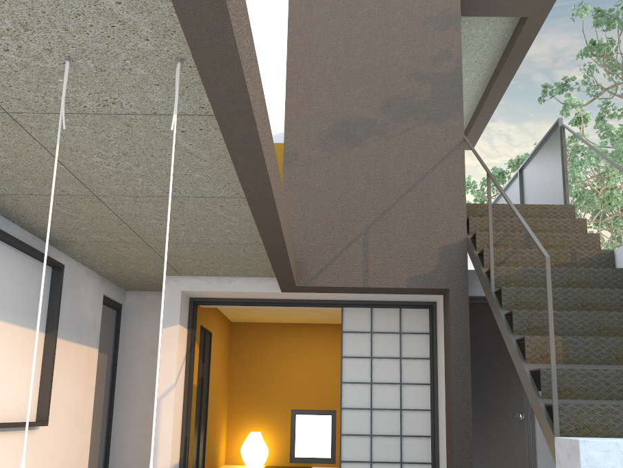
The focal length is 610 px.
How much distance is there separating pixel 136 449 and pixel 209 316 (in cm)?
176

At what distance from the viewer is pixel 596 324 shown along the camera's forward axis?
4217 mm

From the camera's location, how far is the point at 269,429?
8.52 metres

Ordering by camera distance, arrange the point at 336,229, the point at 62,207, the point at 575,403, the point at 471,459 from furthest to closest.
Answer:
the point at 336,229 > the point at 471,459 > the point at 62,207 > the point at 575,403

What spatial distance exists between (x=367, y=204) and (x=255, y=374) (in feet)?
13.2

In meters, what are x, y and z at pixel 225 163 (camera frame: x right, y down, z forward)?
(-0.45, -0.37, 3.27)

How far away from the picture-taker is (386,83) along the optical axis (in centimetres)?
614

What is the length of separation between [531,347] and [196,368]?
3.85 meters

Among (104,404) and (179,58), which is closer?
(179,58)

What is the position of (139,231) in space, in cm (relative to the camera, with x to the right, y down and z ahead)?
(-127, -1, 452)

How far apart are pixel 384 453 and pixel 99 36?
4.87 m

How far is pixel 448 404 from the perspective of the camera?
5389 millimetres

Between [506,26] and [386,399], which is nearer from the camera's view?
[386,399]

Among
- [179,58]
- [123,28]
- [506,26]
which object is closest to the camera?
[123,28]

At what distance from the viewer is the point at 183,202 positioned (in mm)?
3882

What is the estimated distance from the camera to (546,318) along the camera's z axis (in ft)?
13.9

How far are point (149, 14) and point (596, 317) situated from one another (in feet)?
11.8

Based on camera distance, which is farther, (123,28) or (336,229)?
(336,229)

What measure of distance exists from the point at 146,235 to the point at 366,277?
204 centimetres

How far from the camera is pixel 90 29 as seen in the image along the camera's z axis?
7.15 ft

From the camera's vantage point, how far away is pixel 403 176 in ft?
19.2

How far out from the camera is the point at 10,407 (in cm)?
423

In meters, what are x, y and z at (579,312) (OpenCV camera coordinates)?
(1.91, 0.56, 4.25)
